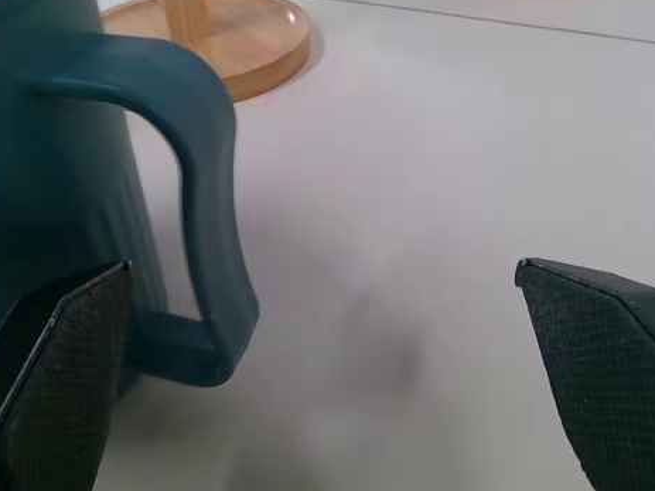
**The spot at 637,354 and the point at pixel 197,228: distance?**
about 71 mm

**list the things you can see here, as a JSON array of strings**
["dark teal container with a handle", "round wooden base with an upright post", "white surface", "two black textured gripper fingers"]

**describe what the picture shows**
A dark teal pitcher-like container with its handle facing right sits on a white surface between two black gripper fingers, with a round wooden base and post behind it.

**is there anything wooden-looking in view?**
Yes, there's a round, light wood-coloured piece near the top left.

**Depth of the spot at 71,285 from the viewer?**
about 76 mm

